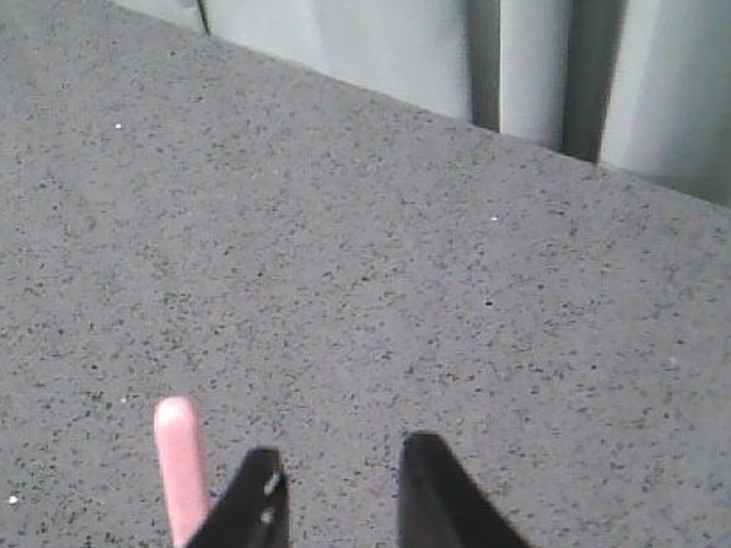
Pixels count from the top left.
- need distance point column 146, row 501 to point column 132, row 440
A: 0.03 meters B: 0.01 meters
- A
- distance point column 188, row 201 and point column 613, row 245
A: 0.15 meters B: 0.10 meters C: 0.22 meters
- C
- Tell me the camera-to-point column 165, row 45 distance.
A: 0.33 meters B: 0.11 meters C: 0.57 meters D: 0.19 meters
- C
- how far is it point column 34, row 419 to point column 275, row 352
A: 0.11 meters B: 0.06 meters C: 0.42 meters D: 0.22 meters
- A
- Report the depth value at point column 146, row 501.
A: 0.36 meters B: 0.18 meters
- A
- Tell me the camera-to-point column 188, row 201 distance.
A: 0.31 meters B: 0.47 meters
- B
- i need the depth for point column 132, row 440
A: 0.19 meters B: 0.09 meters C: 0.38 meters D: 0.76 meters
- C
